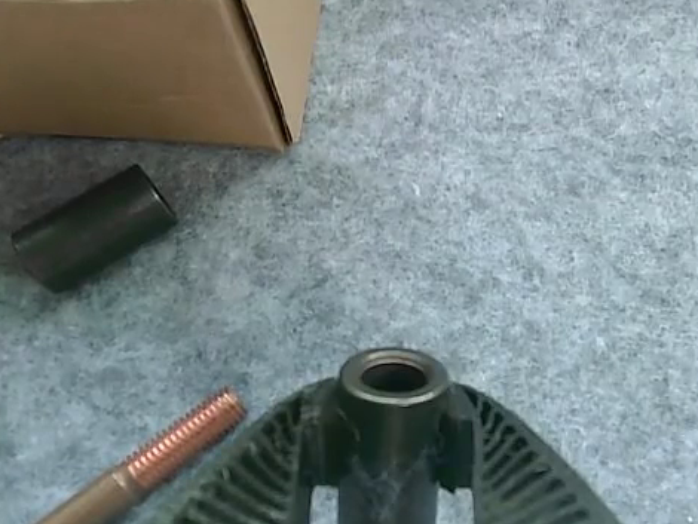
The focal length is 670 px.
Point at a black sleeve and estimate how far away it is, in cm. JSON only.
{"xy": [389, 441], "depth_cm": 10.6}
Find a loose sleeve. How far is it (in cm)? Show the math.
Location: (92, 227)
Opposite edges: (73, 198), (111, 262)
Apparent size = sqrt((111 - 73)^2 + (262 - 198)^2) = 74 px
True size ≈ 1.8 cm
Depth = focal length * true size / apparent size = 670 * 1.8 / 74 = 16.3 cm
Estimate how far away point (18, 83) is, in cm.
15.5
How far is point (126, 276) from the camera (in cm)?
17.1
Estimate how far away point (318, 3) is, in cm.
20.1
